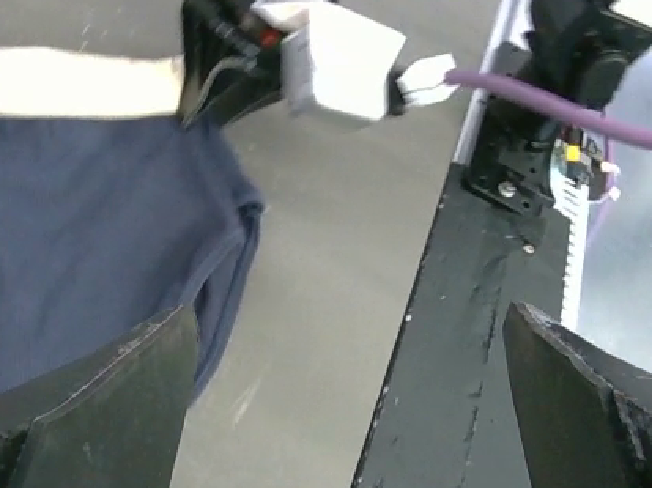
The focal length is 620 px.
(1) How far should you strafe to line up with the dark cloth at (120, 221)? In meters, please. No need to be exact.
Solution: Left 0.13m.
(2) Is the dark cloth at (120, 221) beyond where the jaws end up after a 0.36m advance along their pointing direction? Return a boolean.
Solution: False
